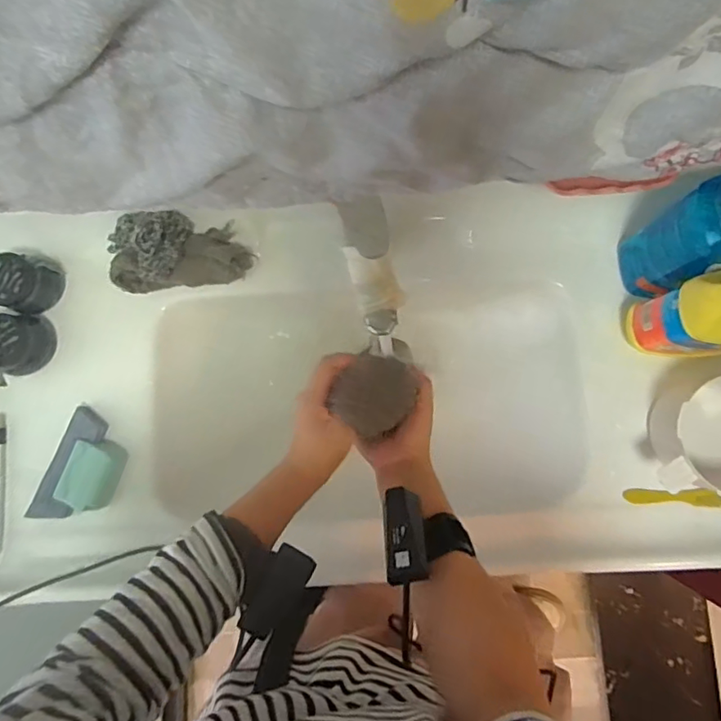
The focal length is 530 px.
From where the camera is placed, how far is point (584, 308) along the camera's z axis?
25.54 inches

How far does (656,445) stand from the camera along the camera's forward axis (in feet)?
2.049

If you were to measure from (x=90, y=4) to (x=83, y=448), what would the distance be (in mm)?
570

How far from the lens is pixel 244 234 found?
680mm

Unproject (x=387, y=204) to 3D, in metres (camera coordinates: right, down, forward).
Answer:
(0.037, -0.207, 0.686)

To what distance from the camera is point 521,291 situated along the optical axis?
26.72 inches

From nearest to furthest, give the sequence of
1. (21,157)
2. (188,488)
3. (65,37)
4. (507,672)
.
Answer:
(65,37)
(21,157)
(507,672)
(188,488)

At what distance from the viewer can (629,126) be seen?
0.997 ft

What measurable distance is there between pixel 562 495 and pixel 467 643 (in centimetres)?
30.3

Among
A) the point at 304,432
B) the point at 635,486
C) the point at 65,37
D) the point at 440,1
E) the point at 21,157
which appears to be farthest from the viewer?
the point at 635,486

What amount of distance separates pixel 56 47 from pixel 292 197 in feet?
0.669

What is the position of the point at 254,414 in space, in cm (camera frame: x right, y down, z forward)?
(-13.9, 6.9, 73.2)

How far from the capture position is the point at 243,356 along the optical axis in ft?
2.379

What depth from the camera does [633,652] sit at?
135.2cm

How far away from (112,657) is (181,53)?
0.387 meters

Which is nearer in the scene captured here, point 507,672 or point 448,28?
point 448,28

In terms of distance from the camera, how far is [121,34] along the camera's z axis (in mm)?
219

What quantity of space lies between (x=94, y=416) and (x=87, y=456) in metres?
0.048

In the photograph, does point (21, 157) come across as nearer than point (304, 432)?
Yes

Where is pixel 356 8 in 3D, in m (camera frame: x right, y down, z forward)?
(-0.001, -0.128, 0.182)

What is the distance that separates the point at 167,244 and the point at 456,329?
0.380 meters

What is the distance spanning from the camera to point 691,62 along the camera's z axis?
252 mm

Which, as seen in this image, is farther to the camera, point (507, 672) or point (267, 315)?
point (267, 315)
